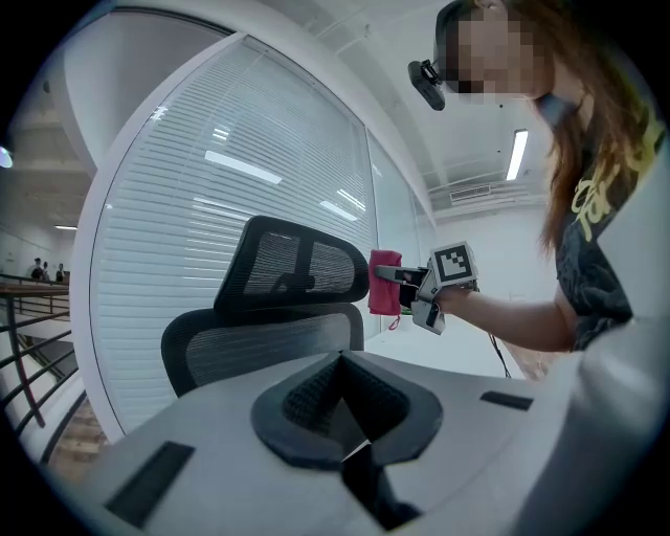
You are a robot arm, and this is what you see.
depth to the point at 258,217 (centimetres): 23.3
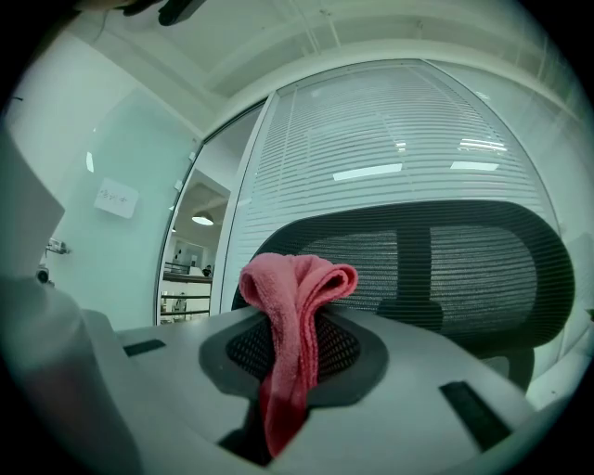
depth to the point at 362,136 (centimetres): 37.7
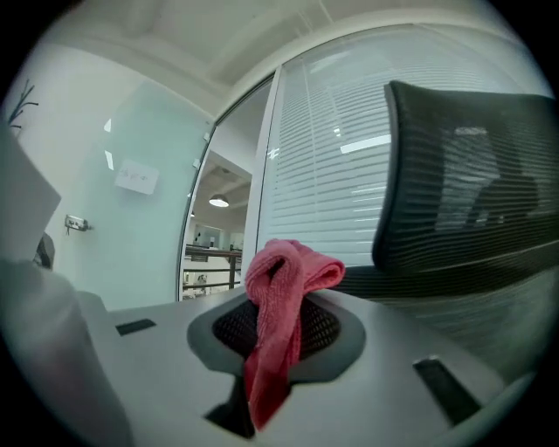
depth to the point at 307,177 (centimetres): 33.1
